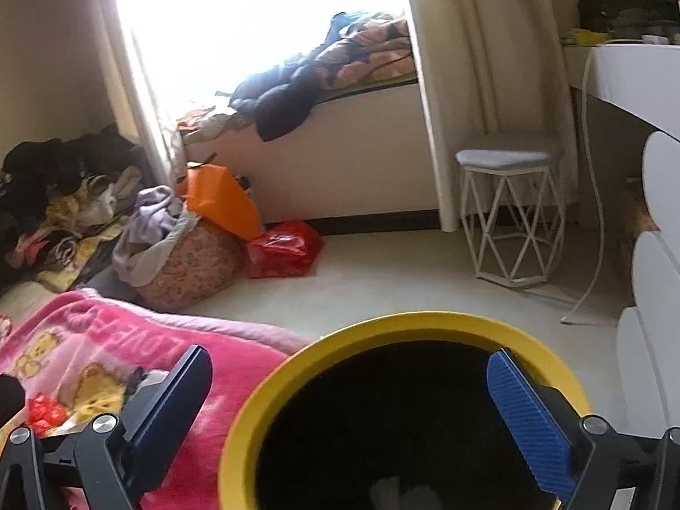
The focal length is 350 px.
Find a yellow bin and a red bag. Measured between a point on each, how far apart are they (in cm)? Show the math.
Yellow bin: pixel (388, 396), depth ≈ 32.1 cm
Red bag: pixel (288, 250), depth ≈ 151.1 cm
Difference in the image plane ≈ 34.8 cm
Depth difference = 151.1 - 32.1 = 119.0 cm
Total distance = √(difference in the image plane² + depth difference²) = √(34.8² + 119.0²) = 124.0 cm
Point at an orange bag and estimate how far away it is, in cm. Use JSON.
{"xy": [215, 196], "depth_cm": 146.4}
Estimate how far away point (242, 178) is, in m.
1.710
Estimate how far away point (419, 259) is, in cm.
136.0
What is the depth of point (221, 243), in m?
1.536
